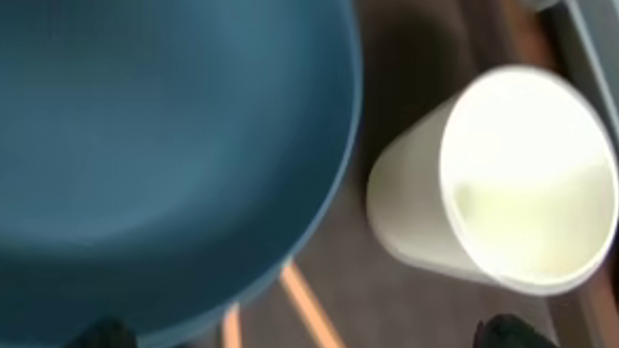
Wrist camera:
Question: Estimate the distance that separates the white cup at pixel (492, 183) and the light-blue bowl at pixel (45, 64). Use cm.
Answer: 18.6 cm

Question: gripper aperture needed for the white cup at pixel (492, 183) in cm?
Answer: 8.7 cm

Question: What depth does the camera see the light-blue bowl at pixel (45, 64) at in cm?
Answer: 27.2 cm

